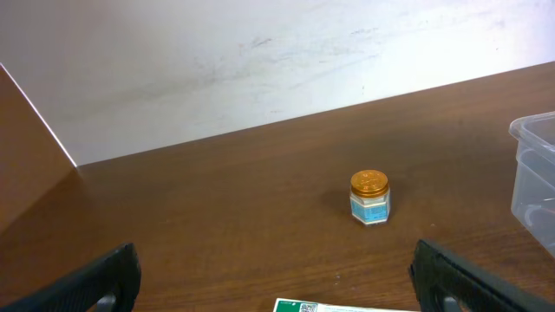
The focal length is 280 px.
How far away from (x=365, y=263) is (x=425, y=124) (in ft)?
1.000

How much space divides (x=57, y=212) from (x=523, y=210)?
688 millimetres

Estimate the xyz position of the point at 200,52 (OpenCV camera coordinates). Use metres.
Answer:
(-0.154, -0.208, 0.557)

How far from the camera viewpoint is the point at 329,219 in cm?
34.2

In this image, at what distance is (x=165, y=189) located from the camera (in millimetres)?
492

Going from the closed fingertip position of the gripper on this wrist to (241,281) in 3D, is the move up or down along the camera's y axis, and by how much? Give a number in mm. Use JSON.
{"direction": "down", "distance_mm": 97}

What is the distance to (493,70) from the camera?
0.582m

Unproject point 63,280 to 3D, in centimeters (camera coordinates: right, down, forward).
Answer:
(-5.2, 3.0, 6.7)

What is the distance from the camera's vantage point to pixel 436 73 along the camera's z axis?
1.912ft

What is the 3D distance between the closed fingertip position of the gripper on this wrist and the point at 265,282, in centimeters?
21.5

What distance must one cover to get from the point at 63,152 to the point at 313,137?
1.934 feet

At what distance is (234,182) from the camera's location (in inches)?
18.13

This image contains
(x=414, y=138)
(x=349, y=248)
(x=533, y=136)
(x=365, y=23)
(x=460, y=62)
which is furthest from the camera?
(x=460, y=62)

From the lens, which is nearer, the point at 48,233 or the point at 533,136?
the point at 533,136

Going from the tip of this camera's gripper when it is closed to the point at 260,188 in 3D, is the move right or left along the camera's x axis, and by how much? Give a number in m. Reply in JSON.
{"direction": "left", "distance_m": 0.026}

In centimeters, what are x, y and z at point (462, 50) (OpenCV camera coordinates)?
(37.1, -21.4, 56.1)

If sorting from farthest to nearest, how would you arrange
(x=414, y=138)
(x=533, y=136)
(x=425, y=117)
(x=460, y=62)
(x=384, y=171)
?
(x=460, y=62) → (x=425, y=117) → (x=414, y=138) → (x=384, y=171) → (x=533, y=136)

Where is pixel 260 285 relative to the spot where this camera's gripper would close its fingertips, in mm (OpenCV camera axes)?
(-17, 97, 190)

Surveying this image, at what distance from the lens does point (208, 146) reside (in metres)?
0.600

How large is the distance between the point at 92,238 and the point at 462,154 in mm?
550

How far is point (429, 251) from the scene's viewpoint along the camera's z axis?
0.086m

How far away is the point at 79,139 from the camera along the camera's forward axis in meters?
0.651

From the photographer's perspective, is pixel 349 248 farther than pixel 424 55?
No

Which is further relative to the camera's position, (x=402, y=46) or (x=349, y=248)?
(x=402, y=46)

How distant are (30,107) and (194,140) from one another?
1.166 ft

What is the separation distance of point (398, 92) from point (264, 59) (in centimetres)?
29.4

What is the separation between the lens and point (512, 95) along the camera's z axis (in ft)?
1.620
